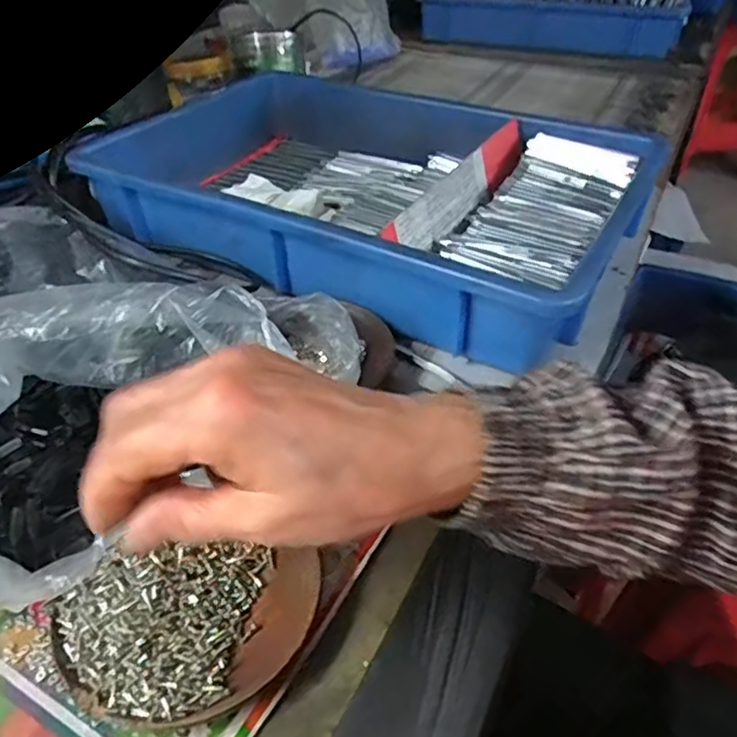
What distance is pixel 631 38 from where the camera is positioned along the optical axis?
1.04m

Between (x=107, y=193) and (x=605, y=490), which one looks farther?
(x=107, y=193)

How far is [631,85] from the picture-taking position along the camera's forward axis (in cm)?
90.0

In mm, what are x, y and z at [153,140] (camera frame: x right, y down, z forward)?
(-198, -210, 573)

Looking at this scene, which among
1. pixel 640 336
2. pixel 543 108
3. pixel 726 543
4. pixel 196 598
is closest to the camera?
pixel 726 543

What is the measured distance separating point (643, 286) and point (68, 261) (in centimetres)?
53.6

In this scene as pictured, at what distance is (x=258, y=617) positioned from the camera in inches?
10.92

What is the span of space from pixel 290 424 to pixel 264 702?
0.13 m

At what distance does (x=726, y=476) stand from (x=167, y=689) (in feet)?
0.77

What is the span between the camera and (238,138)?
0.67 meters

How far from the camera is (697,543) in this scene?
0.25 metres

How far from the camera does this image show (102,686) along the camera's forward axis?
24.7cm

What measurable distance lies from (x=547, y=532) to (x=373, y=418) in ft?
0.28

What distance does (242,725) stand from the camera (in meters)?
0.25

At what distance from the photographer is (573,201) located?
50.4 centimetres

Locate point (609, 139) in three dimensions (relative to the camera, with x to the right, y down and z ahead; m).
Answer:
(0.214, -0.203, 0.551)

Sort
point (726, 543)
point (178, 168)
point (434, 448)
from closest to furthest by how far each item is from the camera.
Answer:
point (434, 448) < point (726, 543) < point (178, 168)

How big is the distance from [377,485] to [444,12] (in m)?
1.12

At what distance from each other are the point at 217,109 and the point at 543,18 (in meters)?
0.71

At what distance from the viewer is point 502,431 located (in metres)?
0.22

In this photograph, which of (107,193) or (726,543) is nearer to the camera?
(726,543)

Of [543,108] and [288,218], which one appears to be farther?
[543,108]

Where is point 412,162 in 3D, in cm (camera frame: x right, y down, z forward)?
(4.6, -21.7, 65.2)
